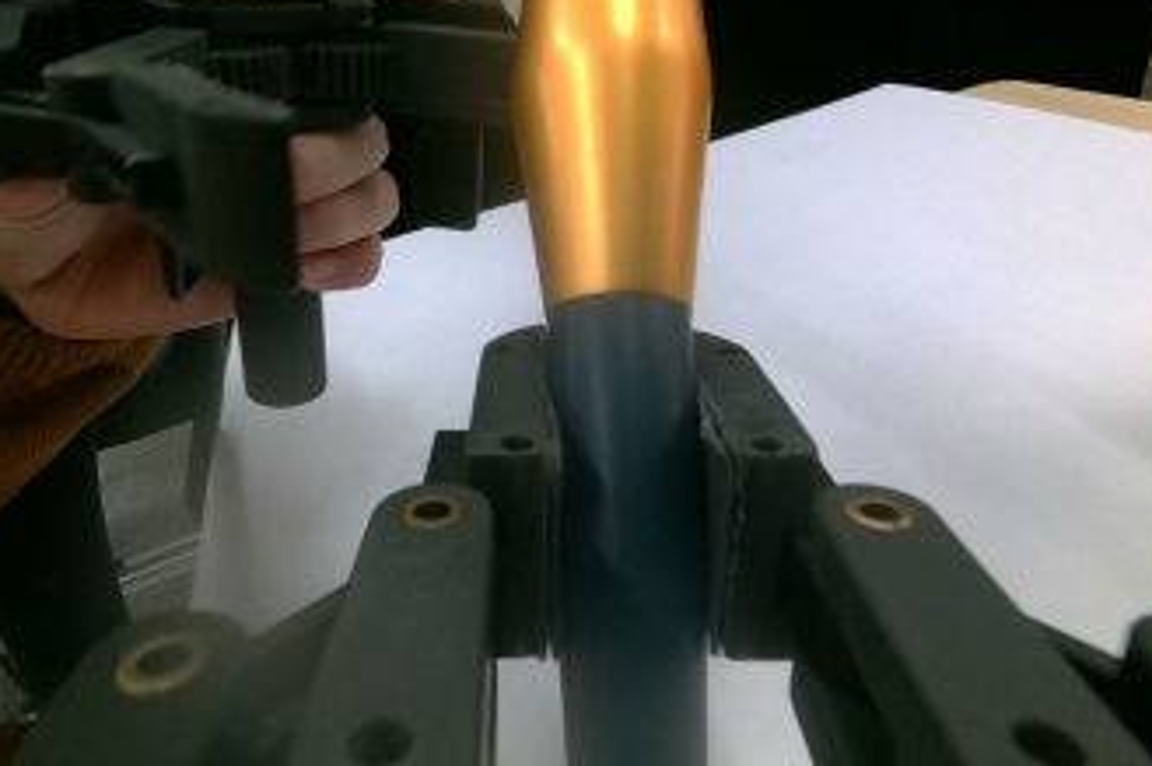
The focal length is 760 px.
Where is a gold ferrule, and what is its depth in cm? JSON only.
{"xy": [611, 85], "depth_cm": 7.6}
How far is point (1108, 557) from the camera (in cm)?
19.6
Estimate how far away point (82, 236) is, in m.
0.182
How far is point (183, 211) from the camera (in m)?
0.100
